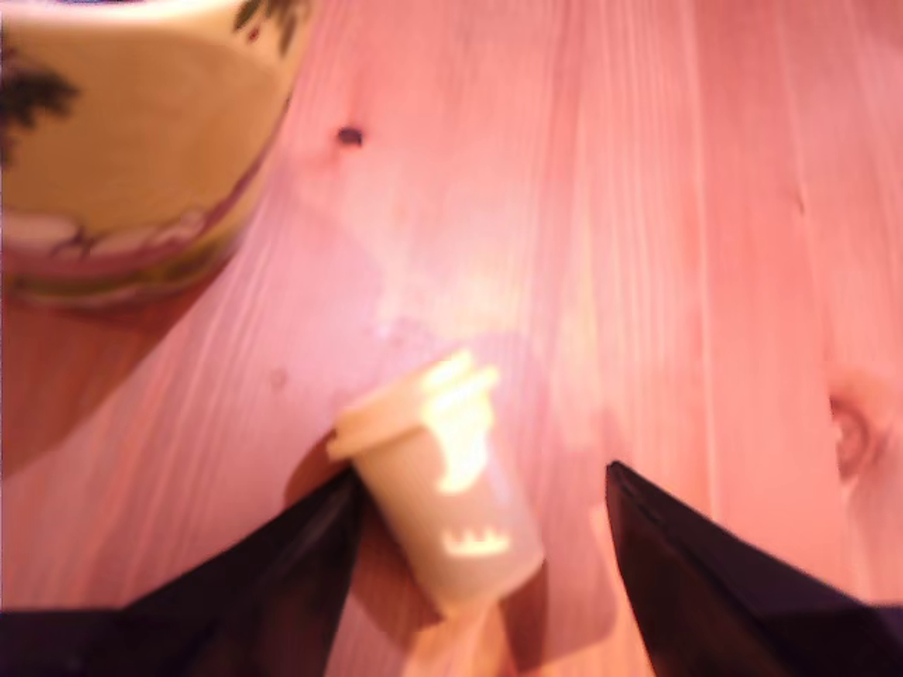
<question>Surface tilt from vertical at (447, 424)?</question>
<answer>~75°</answer>
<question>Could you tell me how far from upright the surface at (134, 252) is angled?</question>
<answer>~4°</answer>
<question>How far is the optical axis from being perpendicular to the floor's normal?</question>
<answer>~58°</answer>
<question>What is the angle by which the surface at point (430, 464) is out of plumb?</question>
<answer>~60°</answer>
